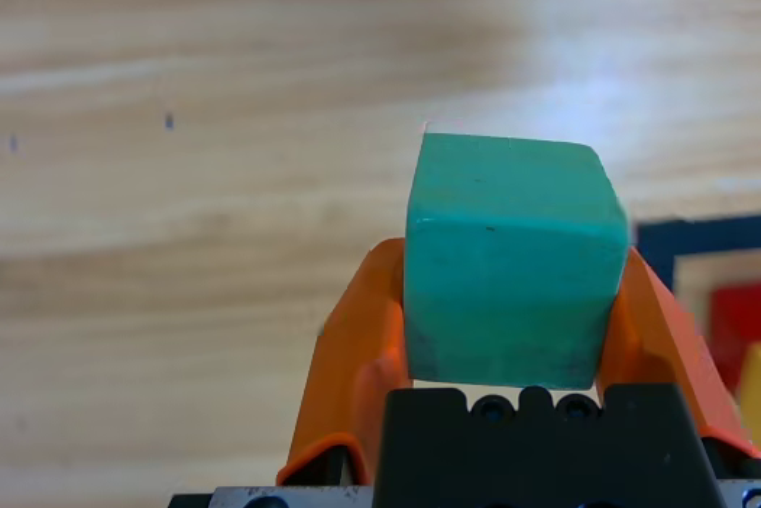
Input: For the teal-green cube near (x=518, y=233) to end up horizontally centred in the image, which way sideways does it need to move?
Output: Left
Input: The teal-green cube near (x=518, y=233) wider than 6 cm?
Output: Nope
